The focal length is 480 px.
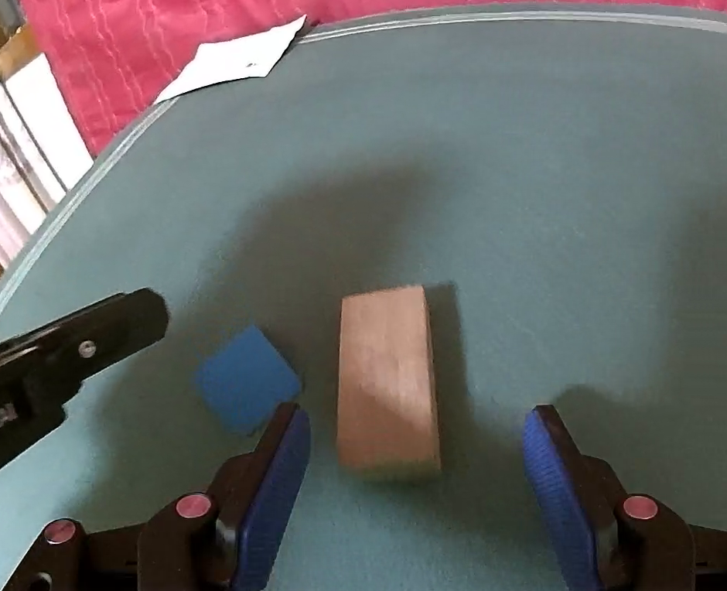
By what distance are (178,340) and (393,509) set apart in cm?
12.0

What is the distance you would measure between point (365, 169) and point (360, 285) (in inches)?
2.96

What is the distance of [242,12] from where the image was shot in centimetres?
43.9

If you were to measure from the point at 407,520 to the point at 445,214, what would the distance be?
0.397 feet

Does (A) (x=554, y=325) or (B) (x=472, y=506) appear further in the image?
(A) (x=554, y=325)

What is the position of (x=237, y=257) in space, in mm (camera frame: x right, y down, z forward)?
(-59, -18, 218)

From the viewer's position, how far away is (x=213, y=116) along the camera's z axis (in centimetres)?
34.3

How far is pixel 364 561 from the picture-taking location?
11.7 cm

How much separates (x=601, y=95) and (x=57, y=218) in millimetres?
403

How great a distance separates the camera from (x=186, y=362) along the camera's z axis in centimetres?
18.6

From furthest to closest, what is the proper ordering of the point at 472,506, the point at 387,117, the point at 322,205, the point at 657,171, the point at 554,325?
the point at 387,117 > the point at 322,205 > the point at 657,171 > the point at 554,325 > the point at 472,506

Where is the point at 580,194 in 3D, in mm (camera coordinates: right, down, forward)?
(87, -41, 176)

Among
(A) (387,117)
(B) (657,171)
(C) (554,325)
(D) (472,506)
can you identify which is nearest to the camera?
(D) (472,506)

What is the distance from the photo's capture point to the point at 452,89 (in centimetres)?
25.7

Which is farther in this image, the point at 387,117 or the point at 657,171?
the point at 387,117

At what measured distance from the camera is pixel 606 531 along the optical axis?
0.064m

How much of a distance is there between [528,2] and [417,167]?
23.5 cm

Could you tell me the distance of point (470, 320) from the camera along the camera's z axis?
156 mm

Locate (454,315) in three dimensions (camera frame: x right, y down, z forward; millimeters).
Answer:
(31, 7, 160)

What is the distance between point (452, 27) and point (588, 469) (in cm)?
34.0

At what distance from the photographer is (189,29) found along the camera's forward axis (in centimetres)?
47.8

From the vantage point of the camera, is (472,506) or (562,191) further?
(562,191)

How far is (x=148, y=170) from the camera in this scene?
0.322 metres
